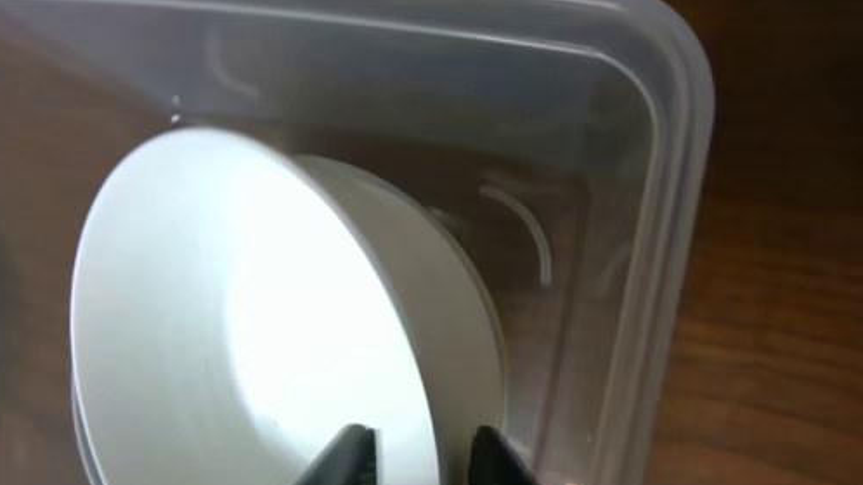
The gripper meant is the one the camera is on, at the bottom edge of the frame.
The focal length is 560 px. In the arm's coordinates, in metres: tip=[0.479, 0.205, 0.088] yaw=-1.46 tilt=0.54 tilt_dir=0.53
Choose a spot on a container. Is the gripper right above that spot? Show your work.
Container: pixel (499, 84)
Where the gripper would land: (483, 389)
Offset right in the picture ≈ 0.006 m
Offset up in the picture ≈ 0.100 m
Picture right, in the arm's axes = (cos(yaw), sin(yaw)) = (cos(-1.46), sin(-1.46)) = (0.111, -0.994)
Picture up, in the arm's axes = (-sin(yaw), cos(yaw)) = (0.994, 0.111)
Move = offset right × picture right + offset up × picture up = 0.006 × (0.111, -0.994) + 0.100 × (0.994, 0.111) = (0.100, 0.005) m
Goal = tip + move = (0.479, 0.205) + (0.100, 0.005) = (0.579, 0.210) m
Distance to move = √(0.100² + 0.005²) = 0.100 m
Lined up (within 0.02 m)? 0.100 ≥ 0.02, so no
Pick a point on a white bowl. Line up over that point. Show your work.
White bowl: pixel (266, 328)
Where the gripper would land: (483, 389)
Offset right in the picture ≈ -0.058 m
Offset up in the picture ≈ 0.021 m
Picture right, in the arm's axes = (cos(yaw), sin(yaw)) = (cos(-1.46), sin(-1.46)) = (0.111, -0.994)
Picture up, in the arm's axes = (-sin(yaw), cos(yaw)) = (0.994, 0.111)
Move = offset right × picture right + offset up × picture up = -0.058 × (0.111, -0.994) + 0.021 × (0.994, 0.111) = (0.014, 0.060) m
Goal = tip + move = (0.479, 0.205) + (0.014, 0.060) = (0.493, 0.265) m
Distance to move = √(0.014² + 0.060²) = 0.062 m
Lined up before moving (within 0.02 m)? 0.062 ≥ 0.02, so no
